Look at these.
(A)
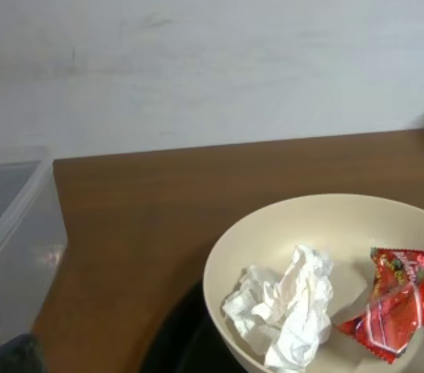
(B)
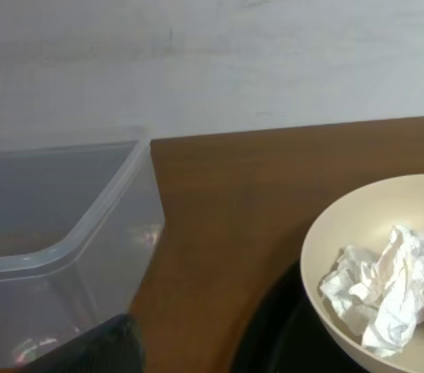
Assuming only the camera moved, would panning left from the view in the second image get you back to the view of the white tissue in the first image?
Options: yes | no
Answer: no
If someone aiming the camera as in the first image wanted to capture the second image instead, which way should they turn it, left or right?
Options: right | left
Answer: left
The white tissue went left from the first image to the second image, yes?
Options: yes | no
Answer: no
